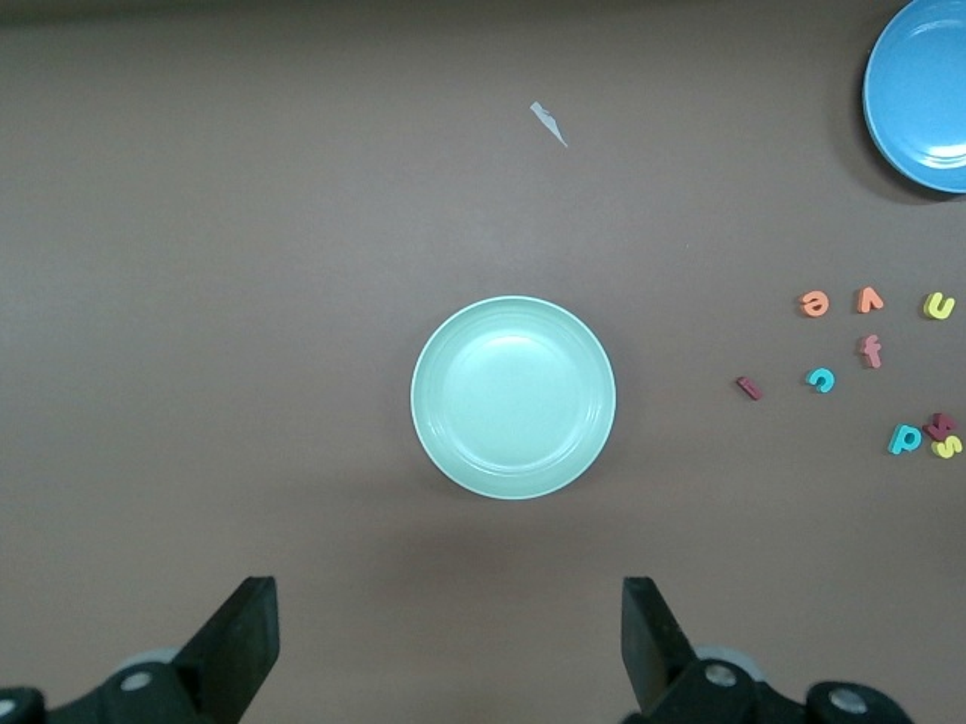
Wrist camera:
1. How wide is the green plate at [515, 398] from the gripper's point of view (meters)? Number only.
0.197
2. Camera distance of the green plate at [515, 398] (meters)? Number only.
0.585
